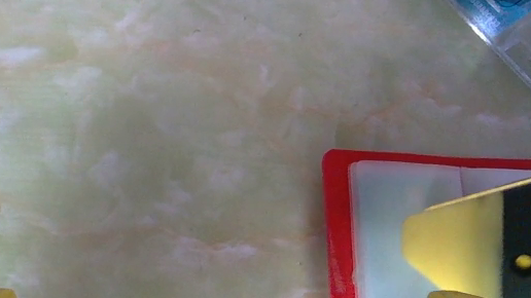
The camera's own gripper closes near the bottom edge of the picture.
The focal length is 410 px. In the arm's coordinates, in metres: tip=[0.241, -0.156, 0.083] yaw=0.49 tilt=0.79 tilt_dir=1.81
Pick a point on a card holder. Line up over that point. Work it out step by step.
Card holder: at (339, 284)
Where the gripper would land: (178, 275)
Gap right in the image ≈ 0.064 m
Gap up in the image ≈ -0.003 m
Image right, in the arm's axes = (cos(yaw), sin(yaw)) = (cos(0.49), sin(0.49)) = (0.882, 0.471)
Image up, in the arm's axes = (-sin(yaw), cos(yaw)) = (-0.471, 0.882)
Move = gap right × image right + gap up × image up = 0.064 × (0.882, 0.471) + (-0.003) × (-0.471, 0.882) = (0.058, 0.027) m
New position = tip + move = (0.241, -0.156) + (0.058, 0.027) = (0.299, -0.129) m
Distance to move = √(0.058² + 0.027²) = 0.064 m
Lined up already (within 0.02 m)? 0.064 ≥ 0.02, so no
